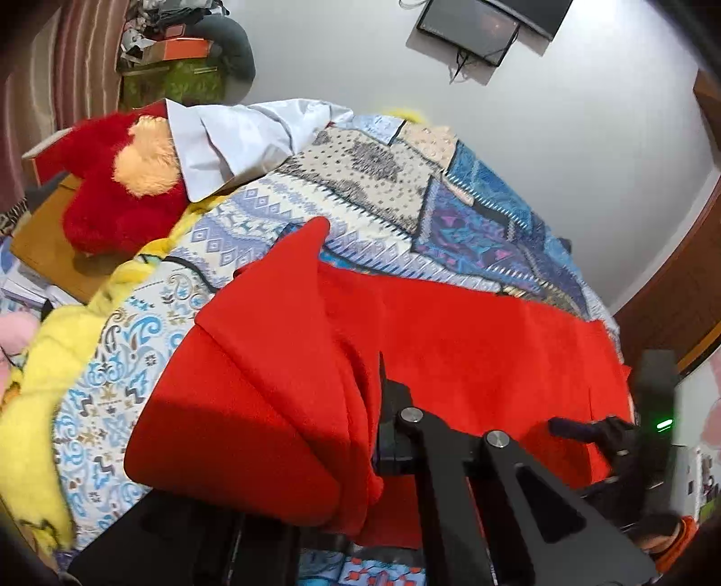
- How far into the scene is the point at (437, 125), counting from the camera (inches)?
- I'd estimate 45.7 in.
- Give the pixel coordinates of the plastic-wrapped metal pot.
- There isn't a plastic-wrapped metal pot in this view.
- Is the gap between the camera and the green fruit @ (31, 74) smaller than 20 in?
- I'd need a view that shows the green fruit, and this one doesn't.
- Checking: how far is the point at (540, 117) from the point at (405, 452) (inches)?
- My estimate is 61.8 in.
